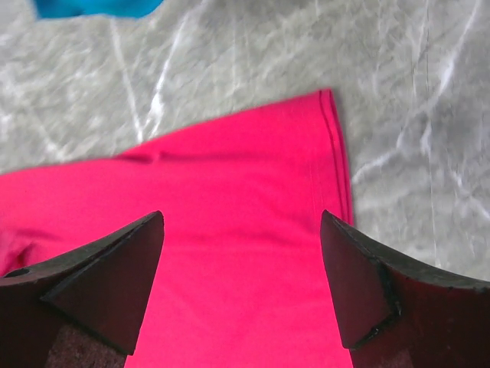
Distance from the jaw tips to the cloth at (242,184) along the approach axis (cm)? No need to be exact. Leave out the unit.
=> 8
